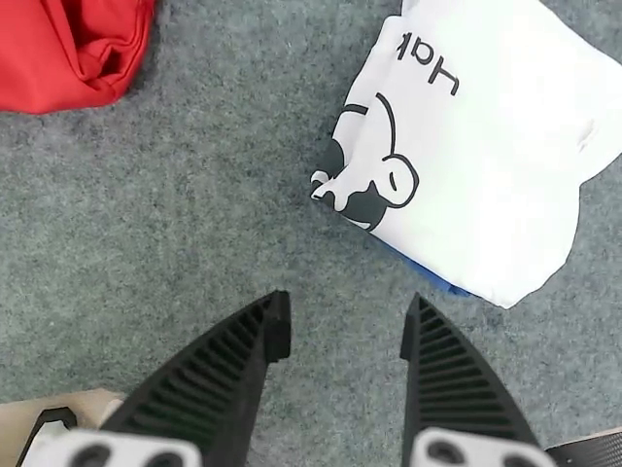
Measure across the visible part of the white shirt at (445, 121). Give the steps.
Real size ~ 13.9 cm
Opposite edges: (357, 76), (579, 190)
Size in pixels = sqrt((579 - 357)**2 + (190 - 76)**2) = 250 px
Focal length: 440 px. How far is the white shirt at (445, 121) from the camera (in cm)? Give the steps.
Depth = focal length * real size / size in pixels = 440 * 13.9 / 250 = 24.5 cm
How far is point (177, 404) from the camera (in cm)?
8.6
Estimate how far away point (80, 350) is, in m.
0.249
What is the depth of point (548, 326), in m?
0.311
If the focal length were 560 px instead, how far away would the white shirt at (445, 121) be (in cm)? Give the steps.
Depth = focal length * real size / size in pixels = 560 * 13.9 / 250 = 31.1 cm
